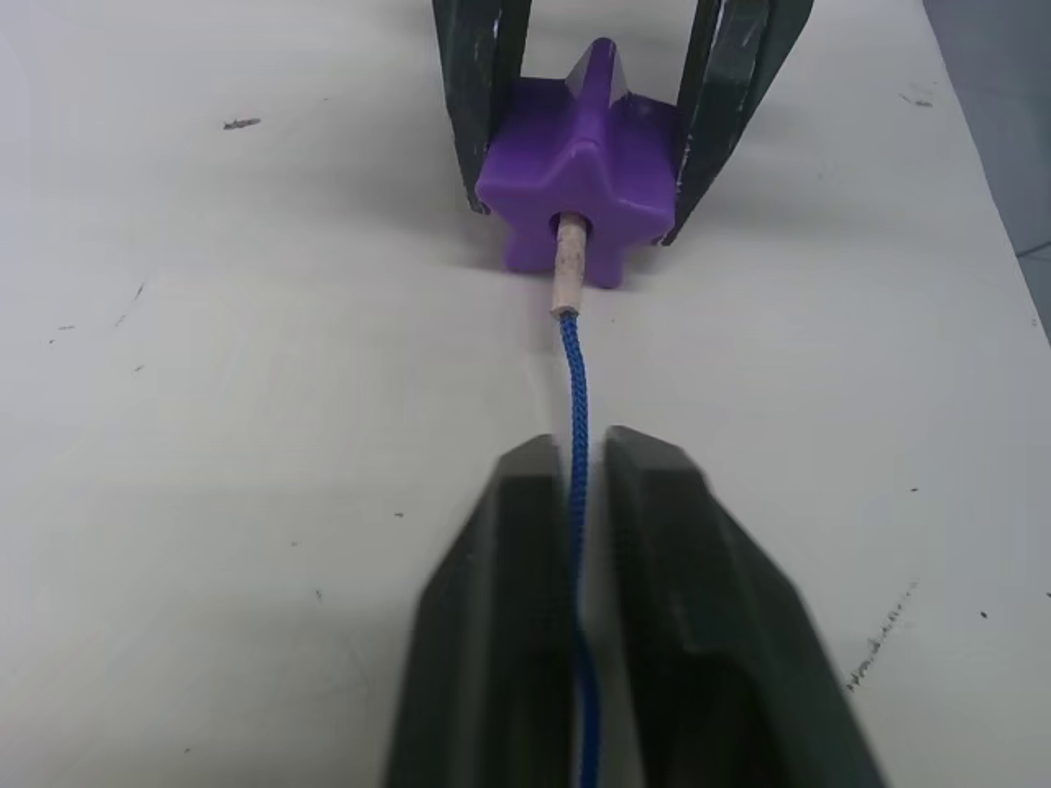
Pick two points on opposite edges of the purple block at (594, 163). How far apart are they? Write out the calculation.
True size: about 3.1 cm
Edge pixels: (485, 163), (670, 163)
Size in pixels = 670 - 485 = 185 px
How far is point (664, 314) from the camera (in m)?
0.122
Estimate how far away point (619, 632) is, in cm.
8.3
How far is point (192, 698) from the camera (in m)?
0.084
